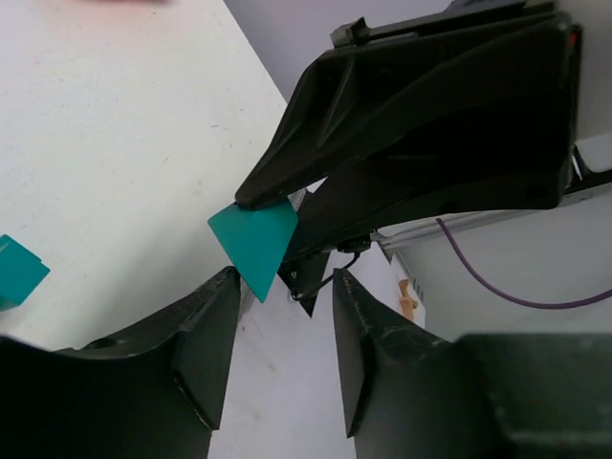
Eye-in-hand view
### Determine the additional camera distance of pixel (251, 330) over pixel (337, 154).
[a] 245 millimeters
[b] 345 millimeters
b

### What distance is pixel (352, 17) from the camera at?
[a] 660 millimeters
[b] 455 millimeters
a

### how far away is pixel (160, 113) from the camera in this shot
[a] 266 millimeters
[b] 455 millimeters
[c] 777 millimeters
b

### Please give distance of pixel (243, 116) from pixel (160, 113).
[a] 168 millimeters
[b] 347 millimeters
a

